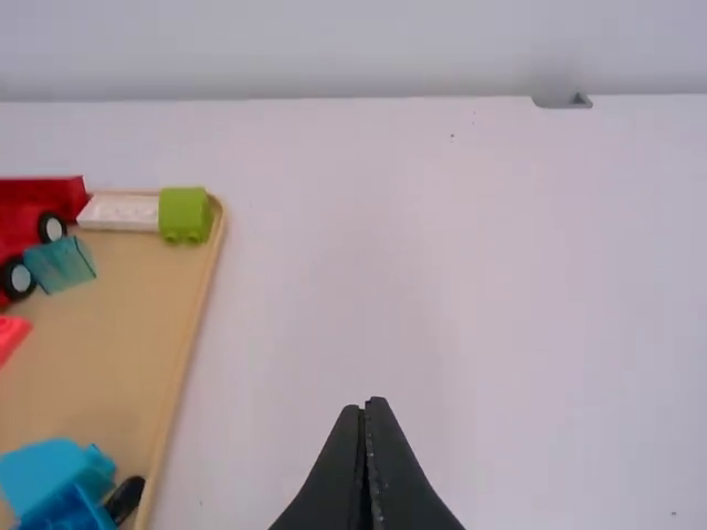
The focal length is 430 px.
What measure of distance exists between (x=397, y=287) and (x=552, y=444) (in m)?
0.133

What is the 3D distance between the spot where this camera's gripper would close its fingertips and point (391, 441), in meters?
0.023

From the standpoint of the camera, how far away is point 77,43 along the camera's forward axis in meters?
0.471

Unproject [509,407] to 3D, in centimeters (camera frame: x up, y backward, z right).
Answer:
(-7.8, -24.1, 8.2)

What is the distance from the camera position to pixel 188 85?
508mm

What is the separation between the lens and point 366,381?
252 millimetres

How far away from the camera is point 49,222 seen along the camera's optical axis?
0.311 metres

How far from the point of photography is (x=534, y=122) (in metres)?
0.458

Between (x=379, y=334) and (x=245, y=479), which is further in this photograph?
(x=379, y=334)

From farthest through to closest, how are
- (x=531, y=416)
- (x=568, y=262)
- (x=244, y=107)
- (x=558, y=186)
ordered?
1. (x=244, y=107)
2. (x=558, y=186)
3. (x=568, y=262)
4. (x=531, y=416)

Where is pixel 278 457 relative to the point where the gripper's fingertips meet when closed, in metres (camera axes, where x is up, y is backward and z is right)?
(-0.063, -0.127, -0.044)

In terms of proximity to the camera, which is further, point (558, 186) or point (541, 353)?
point (558, 186)

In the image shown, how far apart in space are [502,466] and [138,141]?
1.402 ft

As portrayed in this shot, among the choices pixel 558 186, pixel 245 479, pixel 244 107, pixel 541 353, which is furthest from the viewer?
pixel 244 107

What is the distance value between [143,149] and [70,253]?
0.166 m

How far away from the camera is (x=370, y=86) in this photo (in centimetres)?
51.5

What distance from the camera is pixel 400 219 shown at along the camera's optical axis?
1.145 ft

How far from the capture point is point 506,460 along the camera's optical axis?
8.71 inches

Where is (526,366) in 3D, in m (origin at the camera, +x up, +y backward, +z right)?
(-0.058, -0.258, 0.098)

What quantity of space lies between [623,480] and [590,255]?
163 millimetres

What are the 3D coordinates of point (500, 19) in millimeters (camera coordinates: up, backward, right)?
(272, -466, 150)

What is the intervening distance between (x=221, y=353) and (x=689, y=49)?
0.603 m

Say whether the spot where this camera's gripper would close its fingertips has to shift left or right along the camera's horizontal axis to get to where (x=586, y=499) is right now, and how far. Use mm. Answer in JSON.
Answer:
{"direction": "right", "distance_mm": 108}

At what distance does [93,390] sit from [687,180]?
493 millimetres

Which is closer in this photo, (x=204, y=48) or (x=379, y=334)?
(x=379, y=334)

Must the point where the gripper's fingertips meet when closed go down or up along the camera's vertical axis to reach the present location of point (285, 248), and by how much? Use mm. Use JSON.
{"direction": "up", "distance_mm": 50}

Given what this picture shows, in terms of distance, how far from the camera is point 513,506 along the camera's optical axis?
0.206m
